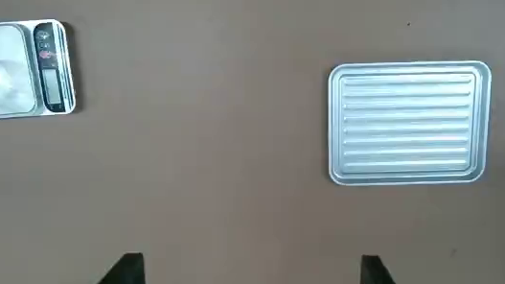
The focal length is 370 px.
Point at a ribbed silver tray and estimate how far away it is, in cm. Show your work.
Position in the image: (408, 123)
Edge pixels: (329, 123), (487, 123)
Span in the image = 487 - 329 = 158 px
Actual span: about 25.7 cm
Depth = focal length * actual span / span in the image = 370 * 25.7 / 158 = 60.2 cm
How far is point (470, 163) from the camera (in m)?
0.616
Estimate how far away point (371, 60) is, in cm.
59.3
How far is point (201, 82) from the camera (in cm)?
60.3
